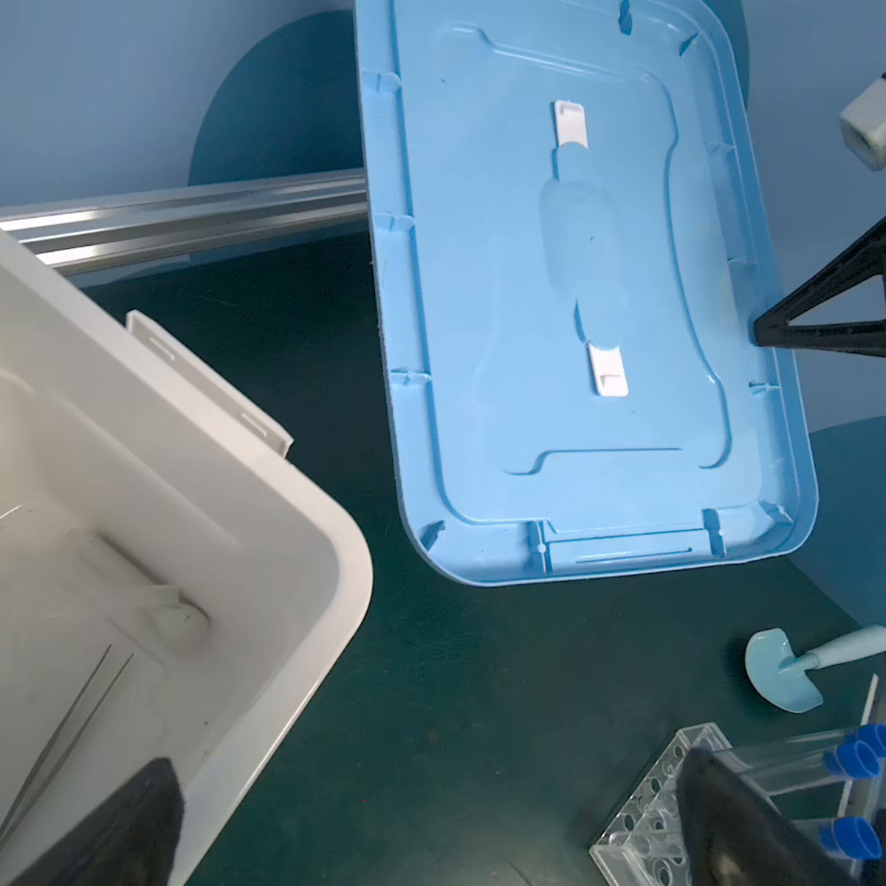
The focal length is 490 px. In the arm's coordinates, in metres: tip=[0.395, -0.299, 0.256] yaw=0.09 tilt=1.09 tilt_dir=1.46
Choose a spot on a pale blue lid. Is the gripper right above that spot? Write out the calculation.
Pale blue lid: pixel (571, 268)
Going straight down, the gripper lands at: (270, 823)
Error right in the image ~ 0.098 m
Error up in the image ~ 0.231 m
Image right, in the arm's axes = (cos(yaw), sin(yaw)) = (cos(0.09), sin(0.09)) = (0.996, 0.090)
Image up, in the arm's axes = (-sin(yaw), cos(yaw)) = (-0.090, 0.996)
Move = error right * image right + error up * image up = 0.098 * (0.996, 0.090) + 0.231 * (-0.090, 0.996) = (0.077, 0.239) m
Goal = tip + move = (0.395, -0.299) + (0.077, 0.239) = (0.472, -0.060) m
Distance to move = sqrt(0.077**2 + 0.239**2) = 0.251 m
Lined up (within 0.02 m)? 0.251 >= 0.02, so no
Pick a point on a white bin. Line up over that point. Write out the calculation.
White bin: pixel (265, 506)
Going straight down, the gripper lands at: (270, 823)
Error right in the image ~ -0.036 m
Error up in the image ~ 0.096 m
Image right, in the arm's axes = (cos(yaw), sin(yaw)) = (cos(0.09), sin(0.09)) = (0.996, 0.090)
Image up, in the arm's axes = (-sin(yaw), cos(yaw)) = (-0.090, 0.996)
Move = error right * image right + error up * image up = -0.036 * (0.996, 0.090) + 0.096 * (-0.090, 0.996) = (-0.044, 0.092) m
Goal = tip + move = (0.395, -0.299) + (-0.044, 0.092) = (0.351, -0.207) m
Distance to move = sqrt((-0.044)**2 + 0.092**2) = 0.102 m
Already lined up (within 0.02 m)? 0.102 >= 0.02, so no
